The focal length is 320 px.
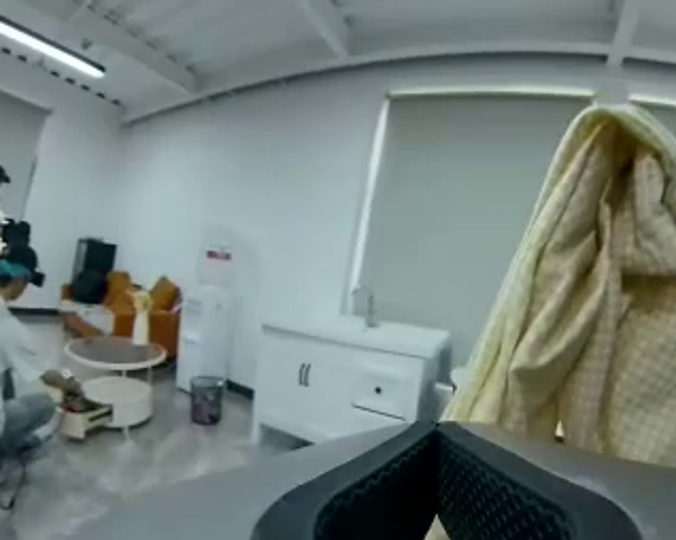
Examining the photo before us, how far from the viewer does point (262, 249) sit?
2.642 m

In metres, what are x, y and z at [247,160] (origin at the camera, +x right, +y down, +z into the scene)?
(-0.827, -0.960, 2.866)

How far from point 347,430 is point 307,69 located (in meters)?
2.630

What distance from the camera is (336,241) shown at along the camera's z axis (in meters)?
2.323

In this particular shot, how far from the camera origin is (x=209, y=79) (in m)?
3.110

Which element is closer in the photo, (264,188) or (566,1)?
(566,1)

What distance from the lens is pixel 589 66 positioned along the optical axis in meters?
1.528

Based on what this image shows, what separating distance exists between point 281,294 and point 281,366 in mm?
784

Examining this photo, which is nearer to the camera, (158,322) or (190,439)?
(190,439)

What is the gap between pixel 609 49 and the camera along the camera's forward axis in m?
1.281

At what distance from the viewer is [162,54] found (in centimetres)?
281.4

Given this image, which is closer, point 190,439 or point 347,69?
point 190,439

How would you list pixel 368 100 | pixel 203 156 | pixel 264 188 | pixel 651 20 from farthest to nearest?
1. pixel 203 156
2. pixel 264 188
3. pixel 368 100
4. pixel 651 20

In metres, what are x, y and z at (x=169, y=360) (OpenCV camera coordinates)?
(-1.592, 0.819, 2.953)

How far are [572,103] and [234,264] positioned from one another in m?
2.818

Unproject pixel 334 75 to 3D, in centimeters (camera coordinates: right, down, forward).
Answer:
(-9.4, -164.3, 254.4)

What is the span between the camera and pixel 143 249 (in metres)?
3.545

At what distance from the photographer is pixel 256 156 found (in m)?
2.821

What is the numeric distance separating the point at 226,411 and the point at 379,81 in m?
2.714

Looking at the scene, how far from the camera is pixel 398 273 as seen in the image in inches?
84.81

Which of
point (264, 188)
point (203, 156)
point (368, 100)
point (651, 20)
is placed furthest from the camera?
point (203, 156)

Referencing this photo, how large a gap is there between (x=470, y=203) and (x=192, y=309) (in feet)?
7.132

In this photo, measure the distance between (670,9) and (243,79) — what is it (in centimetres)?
334.0
